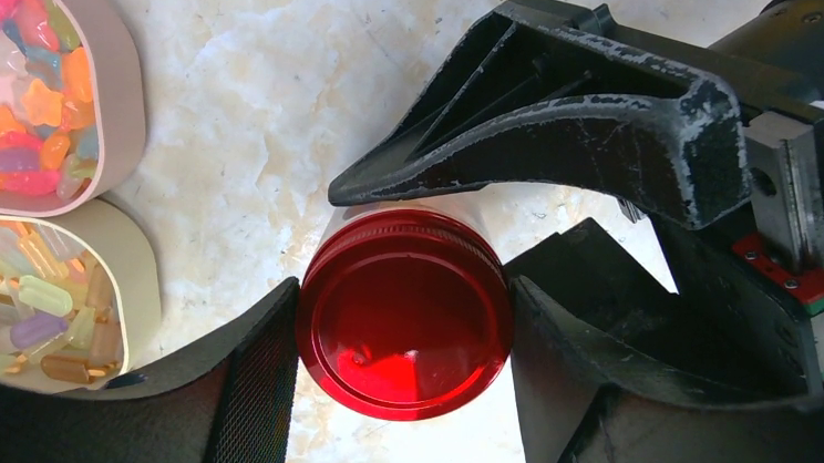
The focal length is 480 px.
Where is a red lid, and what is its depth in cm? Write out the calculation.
Position in the image: (403, 310)
Opposite edges: (298, 314), (511, 314)
Span in the image = 511 - 298 = 213 px
Actual span ≈ 5.9 cm
Distance from the camera = focal length × actual span / span in the image = 480 × 5.9 / 213 = 13.3 cm
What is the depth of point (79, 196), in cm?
20.4
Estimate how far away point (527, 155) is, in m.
0.103
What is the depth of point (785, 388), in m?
0.110
